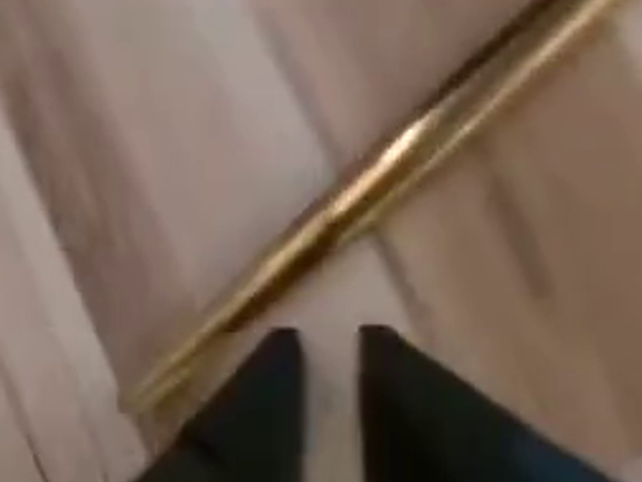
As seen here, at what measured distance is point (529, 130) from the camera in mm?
119

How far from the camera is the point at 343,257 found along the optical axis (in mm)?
122

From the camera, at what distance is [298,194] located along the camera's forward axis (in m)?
0.124

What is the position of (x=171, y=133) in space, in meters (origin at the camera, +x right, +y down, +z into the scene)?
(-0.024, -0.017, 0.128)

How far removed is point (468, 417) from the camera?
0.260ft

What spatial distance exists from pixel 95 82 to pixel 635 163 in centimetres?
8.2

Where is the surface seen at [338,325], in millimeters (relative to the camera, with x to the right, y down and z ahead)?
(2, 12, 122)

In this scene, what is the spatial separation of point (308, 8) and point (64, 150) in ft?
0.147

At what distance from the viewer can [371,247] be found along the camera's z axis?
0.122 m

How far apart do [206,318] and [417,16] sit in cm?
5.5

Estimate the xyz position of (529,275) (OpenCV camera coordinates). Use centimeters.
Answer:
(2.9, 0.5, 11.8)

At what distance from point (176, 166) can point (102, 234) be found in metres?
0.016

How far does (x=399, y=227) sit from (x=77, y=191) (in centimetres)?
5.1

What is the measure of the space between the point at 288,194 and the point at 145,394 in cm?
3.8

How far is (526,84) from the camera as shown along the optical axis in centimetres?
12.0

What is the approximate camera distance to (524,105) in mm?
120

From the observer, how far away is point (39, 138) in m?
0.131

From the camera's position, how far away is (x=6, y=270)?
131 mm
